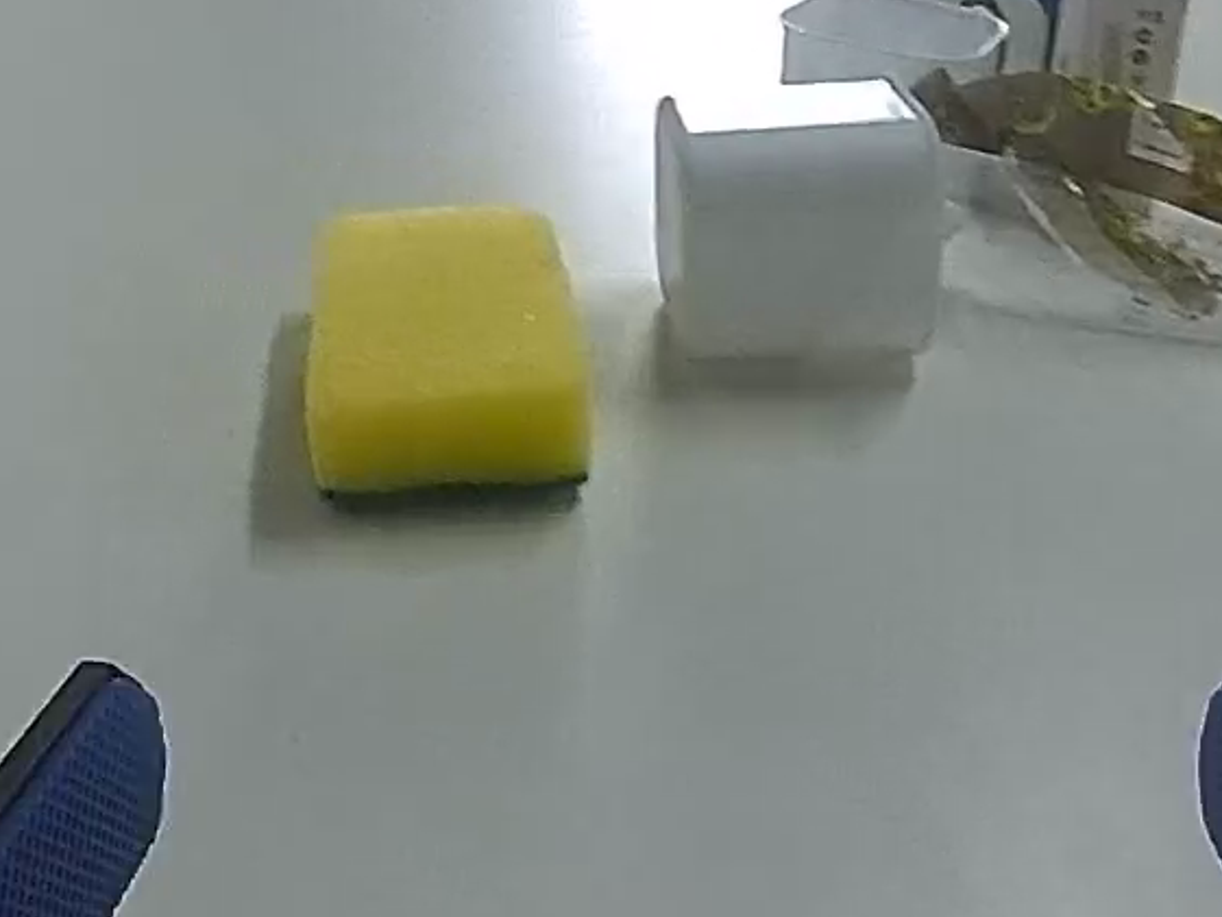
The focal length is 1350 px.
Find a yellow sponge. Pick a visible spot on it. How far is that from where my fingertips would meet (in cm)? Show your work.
Where the fingertips would meet: at (668, 678), depth: about 13.1 cm
Yellow sponge: at (447, 347), depth: about 26.7 cm
Ahead = object depth - fingertip depth = 26.7 - 13.1 = 13.6 cm
Right of the fingertips: about -4.4 cm
Down from the fingertips: about -3.1 cm
Straight-line distance = sqrt(ahead^2 + right^2 + down^2) = sqrt(13.6^2 + (-4.4)^2 + (-3.1)^2) = 14.6 cm
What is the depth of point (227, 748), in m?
0.203
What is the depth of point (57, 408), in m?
0.286
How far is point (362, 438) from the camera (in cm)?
25.0
